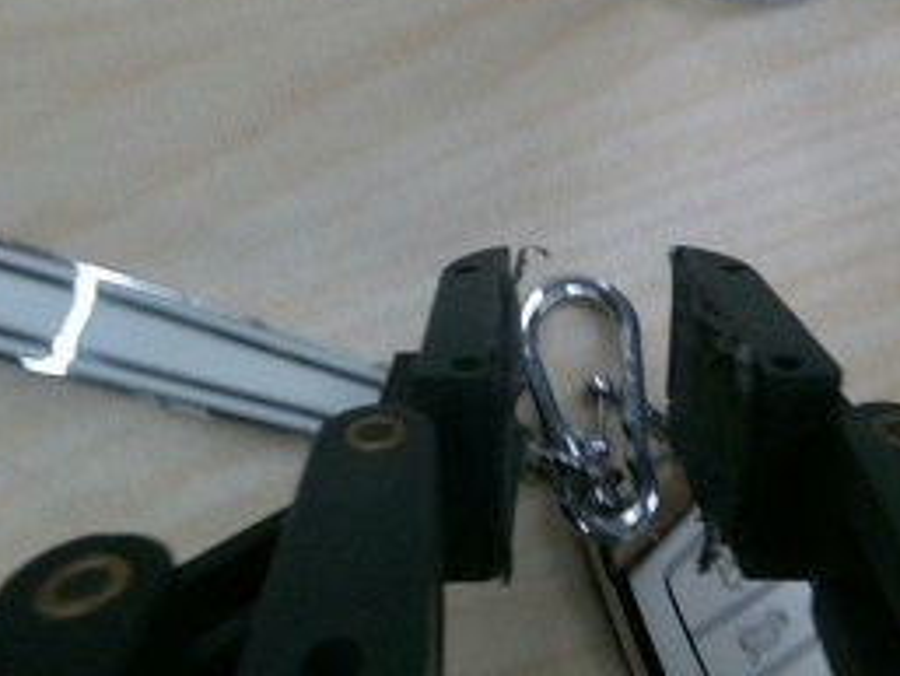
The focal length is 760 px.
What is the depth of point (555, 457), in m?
0.117
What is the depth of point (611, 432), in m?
0.123
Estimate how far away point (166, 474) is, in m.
0.125
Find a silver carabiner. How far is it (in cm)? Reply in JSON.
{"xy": [607, 509], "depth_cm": 11.7}
